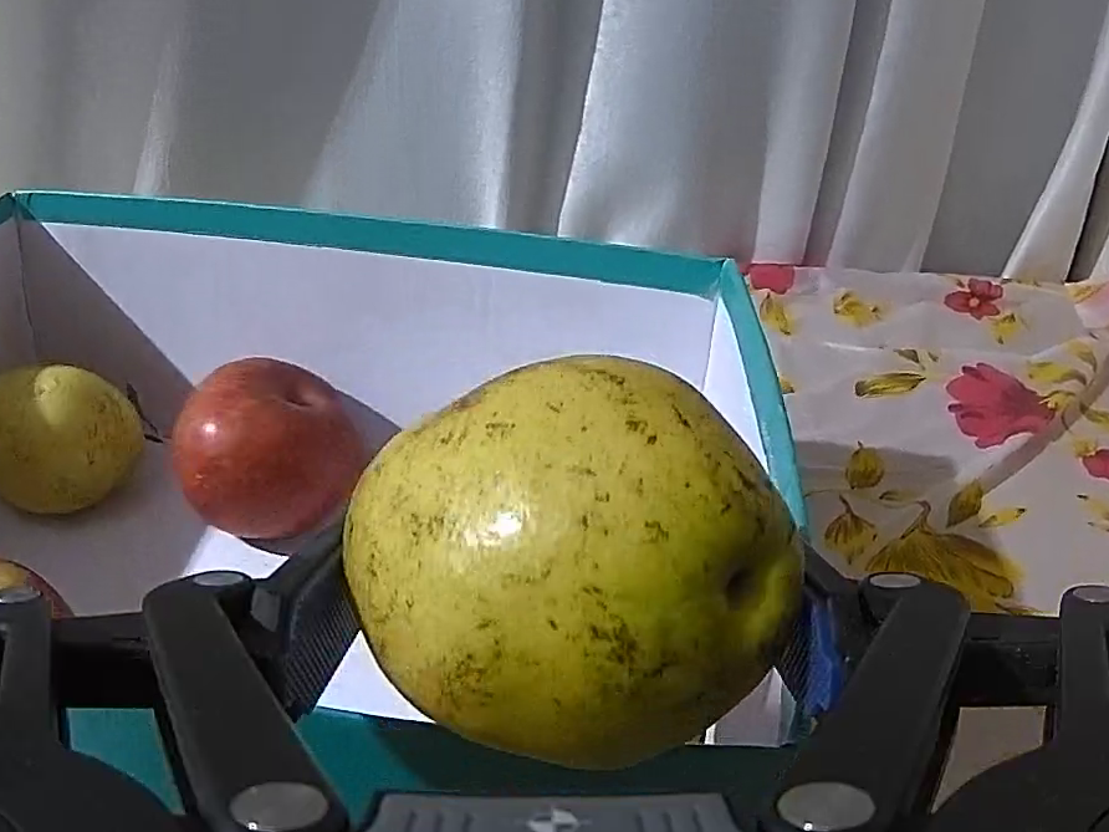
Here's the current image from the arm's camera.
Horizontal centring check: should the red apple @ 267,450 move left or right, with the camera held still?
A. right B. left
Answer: A
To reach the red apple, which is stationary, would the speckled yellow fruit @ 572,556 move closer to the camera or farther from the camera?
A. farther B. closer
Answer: A
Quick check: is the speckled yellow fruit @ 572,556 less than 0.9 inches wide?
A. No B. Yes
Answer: A
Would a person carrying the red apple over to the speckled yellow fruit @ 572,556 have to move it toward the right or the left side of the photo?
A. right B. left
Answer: A
